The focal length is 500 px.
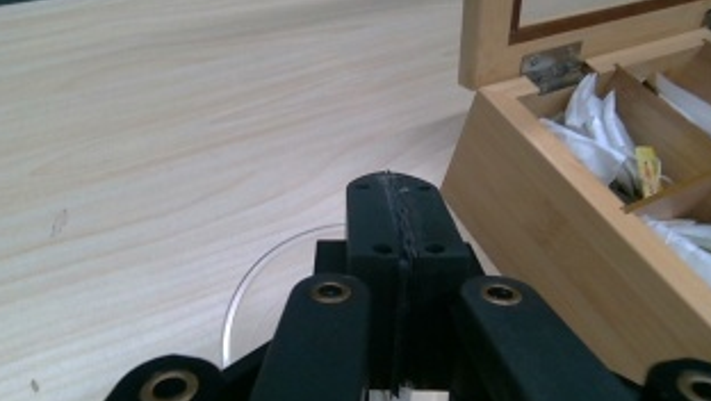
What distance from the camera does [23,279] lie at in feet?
0.721

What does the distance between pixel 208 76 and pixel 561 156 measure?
0.749 feet

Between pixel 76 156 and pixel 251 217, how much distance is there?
107 millimetres

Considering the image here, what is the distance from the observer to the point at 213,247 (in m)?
0.242

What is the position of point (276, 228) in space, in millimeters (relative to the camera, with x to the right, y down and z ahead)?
(-40, 14, 253)

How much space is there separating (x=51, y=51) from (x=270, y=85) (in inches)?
5.88

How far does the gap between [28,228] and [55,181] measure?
3.1cm

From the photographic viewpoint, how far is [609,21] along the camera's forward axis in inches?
9.63

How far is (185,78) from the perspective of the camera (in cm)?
32.0

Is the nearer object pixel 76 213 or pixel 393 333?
pixel 393 333

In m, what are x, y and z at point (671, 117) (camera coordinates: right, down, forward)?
(0.145, -0.038, 0.228)

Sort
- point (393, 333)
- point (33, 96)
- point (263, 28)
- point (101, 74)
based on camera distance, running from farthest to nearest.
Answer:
point (263, 28), point (101, 74), point (33, 96), point (393, 333)

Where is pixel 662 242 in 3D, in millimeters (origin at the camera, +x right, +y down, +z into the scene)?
(108, 15, 176)

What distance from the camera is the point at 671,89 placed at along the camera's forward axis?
259mm

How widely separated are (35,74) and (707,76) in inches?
15.68

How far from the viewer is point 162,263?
0.233 meters

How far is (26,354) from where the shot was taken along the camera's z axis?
0.200 metres

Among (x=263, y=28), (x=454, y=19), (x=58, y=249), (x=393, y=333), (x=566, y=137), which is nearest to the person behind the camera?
(x=393, y=333)

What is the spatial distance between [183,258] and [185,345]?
44 mm

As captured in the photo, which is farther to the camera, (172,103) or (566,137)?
(172,103)

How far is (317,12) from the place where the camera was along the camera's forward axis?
1.272 feet

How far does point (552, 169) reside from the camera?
197mm

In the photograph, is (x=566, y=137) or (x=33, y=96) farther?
(x=33, y=96)
